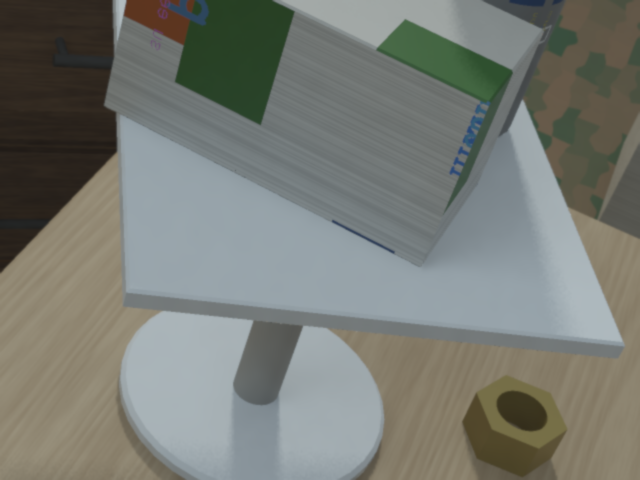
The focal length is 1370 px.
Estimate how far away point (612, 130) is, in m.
2.523
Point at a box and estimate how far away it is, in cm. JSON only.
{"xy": [332, 100], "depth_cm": 44.7}
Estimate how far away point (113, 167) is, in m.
0.709
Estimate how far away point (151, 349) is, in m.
0.605
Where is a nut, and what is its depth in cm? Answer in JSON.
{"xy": [521, 413], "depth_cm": 63.8}
